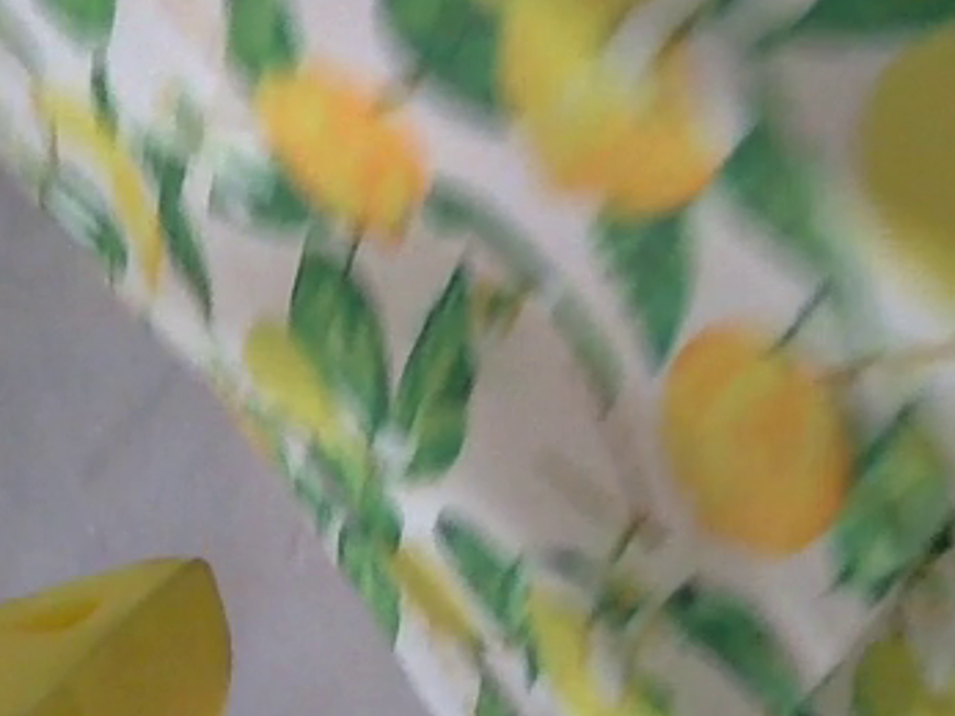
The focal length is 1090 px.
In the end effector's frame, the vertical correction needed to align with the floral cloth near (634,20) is 0.05 meters up.
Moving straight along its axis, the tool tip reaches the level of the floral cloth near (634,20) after 0.02 meters.
